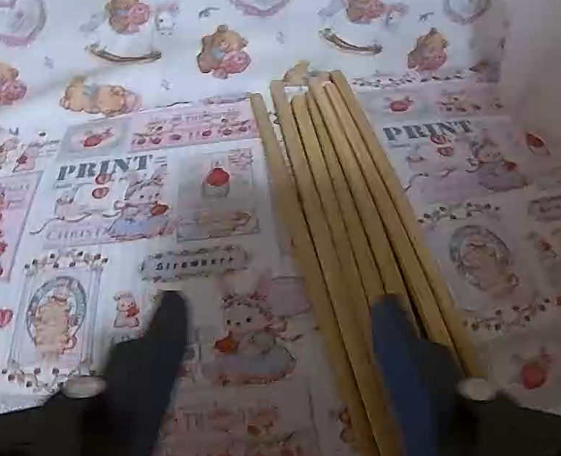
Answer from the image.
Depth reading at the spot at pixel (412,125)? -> About 9.2 inches
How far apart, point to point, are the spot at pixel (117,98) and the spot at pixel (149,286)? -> About 5.1 inches
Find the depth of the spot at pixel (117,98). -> About 9.6 inches
